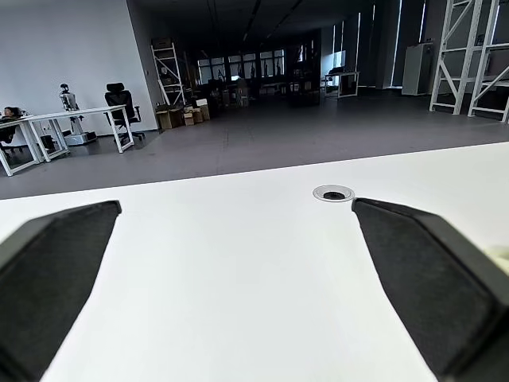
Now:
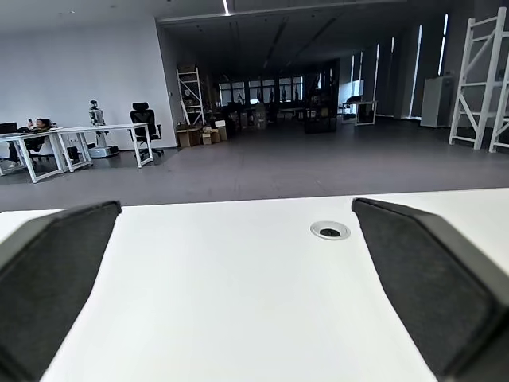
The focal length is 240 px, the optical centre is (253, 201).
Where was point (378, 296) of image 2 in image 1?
hidden
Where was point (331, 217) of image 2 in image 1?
[333, 182]
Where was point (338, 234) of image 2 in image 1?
[342, 196]
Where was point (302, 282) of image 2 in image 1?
[313, 241]
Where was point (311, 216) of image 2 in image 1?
[311, 182]
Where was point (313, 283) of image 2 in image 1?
[324, 241]
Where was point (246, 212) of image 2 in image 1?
[243, 183]
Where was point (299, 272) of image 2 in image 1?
[308, 232]
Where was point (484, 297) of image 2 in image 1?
on the gripper
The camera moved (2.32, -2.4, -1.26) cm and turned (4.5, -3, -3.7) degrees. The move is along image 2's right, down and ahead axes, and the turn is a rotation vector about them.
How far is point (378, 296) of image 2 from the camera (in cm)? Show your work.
Match in image 1: hidden, so can't triangulate
Depth by eye ≈ 27.2 cm
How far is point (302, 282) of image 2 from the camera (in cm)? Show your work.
Match in image 1: (313, 241)
Lens distortion: small
Corrected for the turn = (313, 241) rotated by (-4.5, 3, 3.7) degrees = (324, 266)
Disparity in x = 324 − 302 = 22 px
Pixels from centre = 324 − 253 = 71 px
Depth = (focal length × move right − pixels from centre × move ahead) / disparity = (240 × 2.32 − 71 × (-1.26)) / 22 = (556.8 − (-89.46)) / 22 = 646.26 / 22 = 29.4 cm
